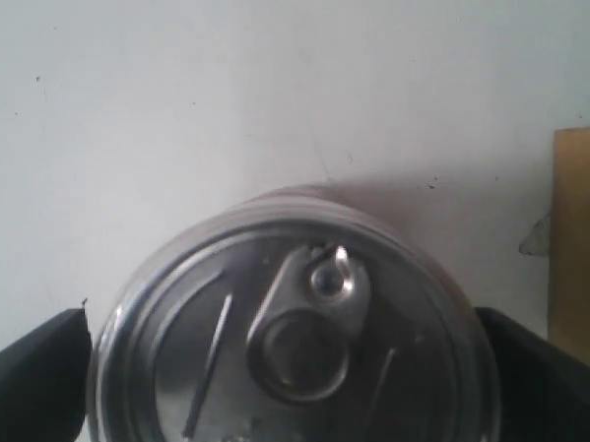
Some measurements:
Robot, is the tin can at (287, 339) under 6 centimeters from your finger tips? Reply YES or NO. YES
